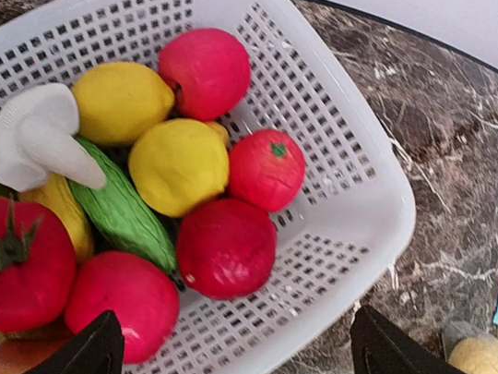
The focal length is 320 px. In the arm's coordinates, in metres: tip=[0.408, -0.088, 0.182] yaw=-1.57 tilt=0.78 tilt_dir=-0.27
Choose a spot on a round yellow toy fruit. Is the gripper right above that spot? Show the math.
Round yellow toy fruit: at (178, 162)
Where the gripper would land: (187, 289)
Offset right in the image ≈ -0.014 m
Offset up in the image ≈ 0.085 m
Image right, in the arm's axes = (cos(yaw), sin(yaw)) = (cos(-1.57), sin(-1.57)) = (0.001, -1.000)
Image up, in the arm's axes = (-sin(yaw), cos(yaw)) = (1.000, 0.001)
Move = offset right × image right + offset up × image up = -0.014 × (0.001, -1.000) + 0.085 × (1.000, 0.001) = (0.085, 0.014) m
New position = tip + move = (0.408, -0.088) + (0.085, 0.014) = (0.493, -0.074) m
Length of the move = √(0.085² + 0.014²) = 0.086 m
Lined up (within 0.02 m)? 0.086 ≥ 0.02, so no
